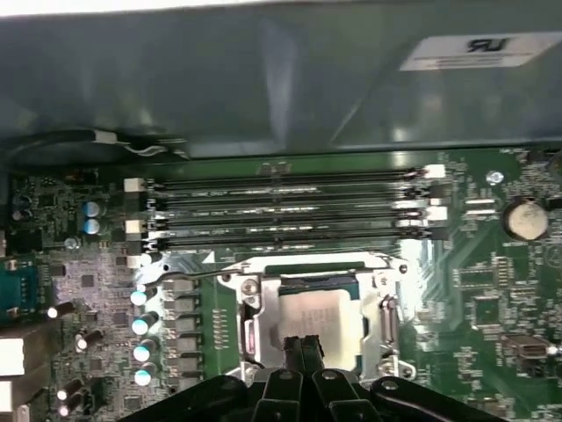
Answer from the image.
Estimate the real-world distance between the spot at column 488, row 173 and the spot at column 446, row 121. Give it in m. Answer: About 0.070 meters, straight-line.
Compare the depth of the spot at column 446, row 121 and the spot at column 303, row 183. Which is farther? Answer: The spot at column 303, row 183, it's more distant.
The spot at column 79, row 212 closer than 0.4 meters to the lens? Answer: yes
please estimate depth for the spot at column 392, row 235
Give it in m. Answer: It's about 0.186 meters away.
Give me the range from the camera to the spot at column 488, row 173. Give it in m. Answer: Roughly 0.188 meters.
